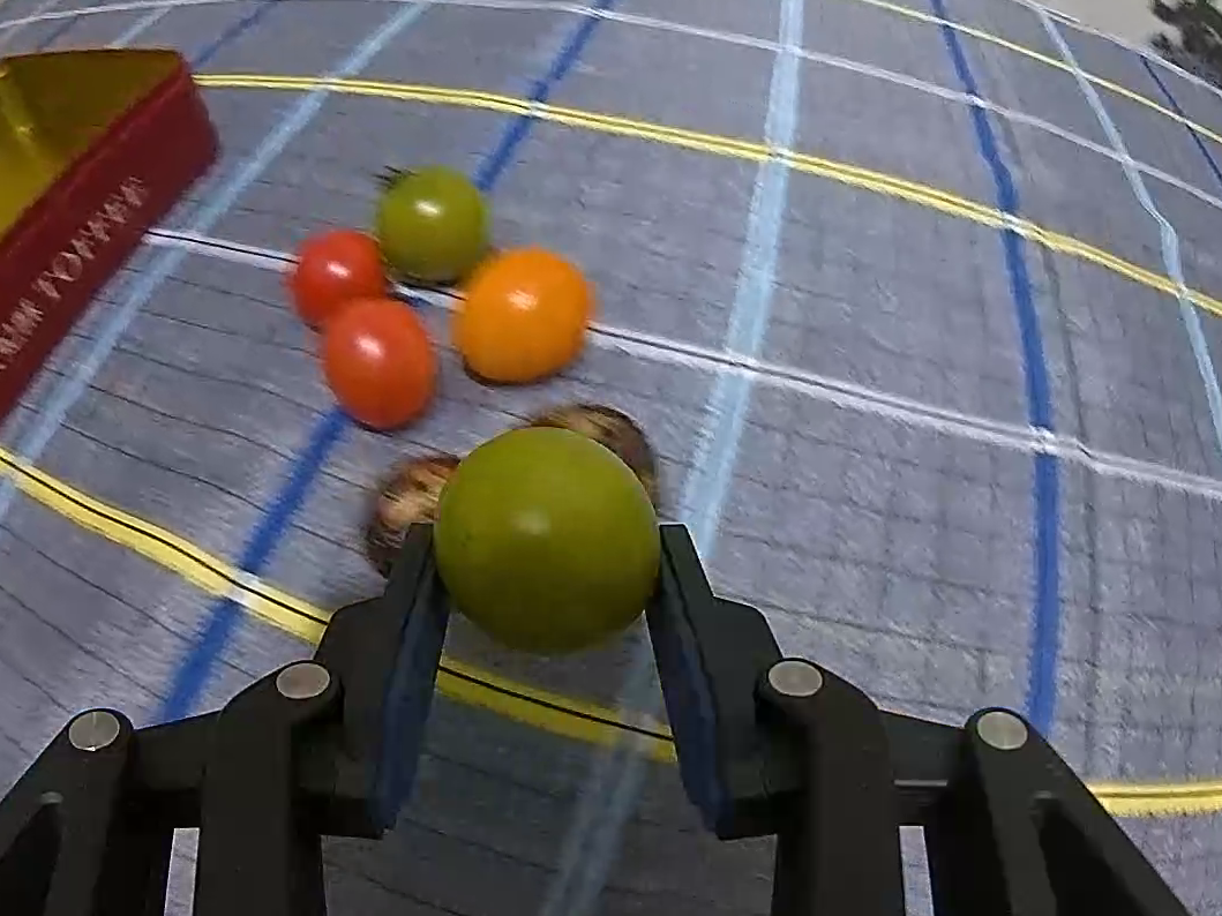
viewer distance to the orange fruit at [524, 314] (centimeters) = 18.4
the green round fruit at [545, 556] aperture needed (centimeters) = 3.4
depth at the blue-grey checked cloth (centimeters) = 21.4
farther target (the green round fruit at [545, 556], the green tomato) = green tomato
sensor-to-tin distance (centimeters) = 19.2
